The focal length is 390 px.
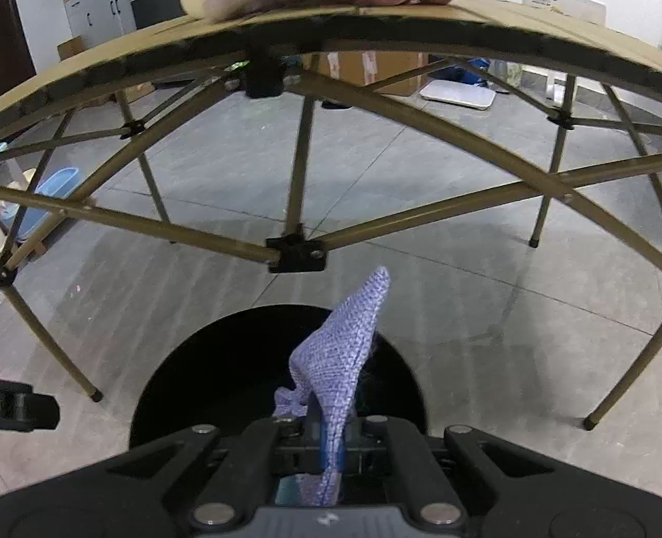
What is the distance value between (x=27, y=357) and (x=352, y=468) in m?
0.887

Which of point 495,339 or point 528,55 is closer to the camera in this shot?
point 528,55

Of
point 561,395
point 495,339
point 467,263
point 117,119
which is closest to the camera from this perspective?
point 561,395

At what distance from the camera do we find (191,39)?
143 mm

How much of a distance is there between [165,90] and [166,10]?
0.553m

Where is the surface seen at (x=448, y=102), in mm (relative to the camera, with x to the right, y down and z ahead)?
(484, -705, 1450)

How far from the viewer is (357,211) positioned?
35.23 inches

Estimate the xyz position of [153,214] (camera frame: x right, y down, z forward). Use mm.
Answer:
(-486, -159, 979)

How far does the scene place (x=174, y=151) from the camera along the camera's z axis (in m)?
1.296

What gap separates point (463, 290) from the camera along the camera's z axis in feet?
2.263

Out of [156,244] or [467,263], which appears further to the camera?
[156,244]

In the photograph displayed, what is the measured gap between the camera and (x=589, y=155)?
1123 millimetres

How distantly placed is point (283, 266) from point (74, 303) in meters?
0.714

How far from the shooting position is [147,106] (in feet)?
6.311

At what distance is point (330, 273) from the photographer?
0.747 m

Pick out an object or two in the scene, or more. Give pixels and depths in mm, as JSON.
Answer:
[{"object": "tan folding table", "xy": [380, 24], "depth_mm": 133}, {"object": "black bin", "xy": [203, 376], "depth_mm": 319}, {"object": "lilac woven drawstring pouch", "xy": [346, 351], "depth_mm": 114}, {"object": "grey tiled floor", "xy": [509, 308], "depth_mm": 648}]

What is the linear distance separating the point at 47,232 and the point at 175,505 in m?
0.380

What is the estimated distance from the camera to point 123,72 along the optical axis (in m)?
0.152
